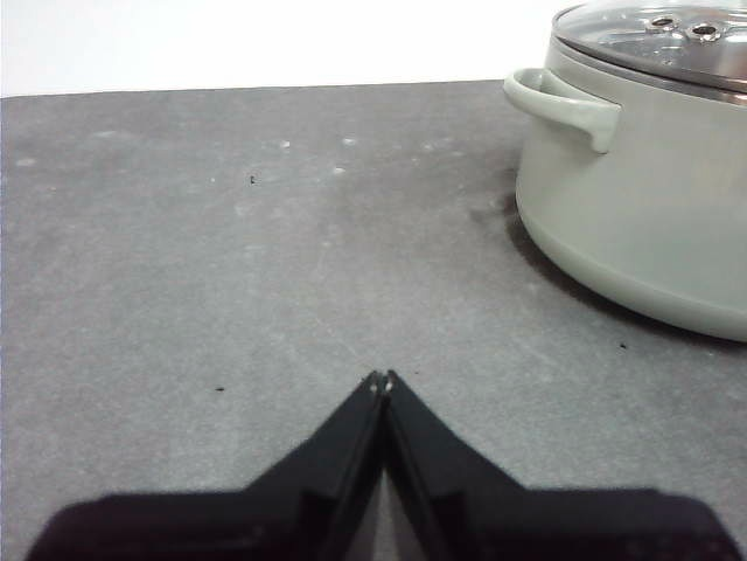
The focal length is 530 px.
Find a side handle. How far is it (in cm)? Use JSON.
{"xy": [569, 111], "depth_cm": 26.6}
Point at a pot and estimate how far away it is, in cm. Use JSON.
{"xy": [632, 181], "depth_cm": 27.2}
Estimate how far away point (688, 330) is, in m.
0.32
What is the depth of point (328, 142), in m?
0.56
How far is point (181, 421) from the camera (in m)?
0.26
